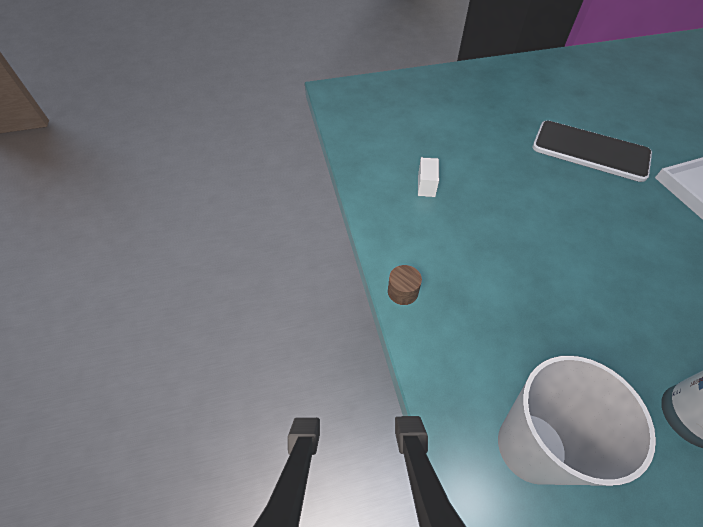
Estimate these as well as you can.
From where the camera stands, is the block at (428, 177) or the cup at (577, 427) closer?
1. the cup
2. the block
1
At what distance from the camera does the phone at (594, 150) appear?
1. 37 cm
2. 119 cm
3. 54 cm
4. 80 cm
3
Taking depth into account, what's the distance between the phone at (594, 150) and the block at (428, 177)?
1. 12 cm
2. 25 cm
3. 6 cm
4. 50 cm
2
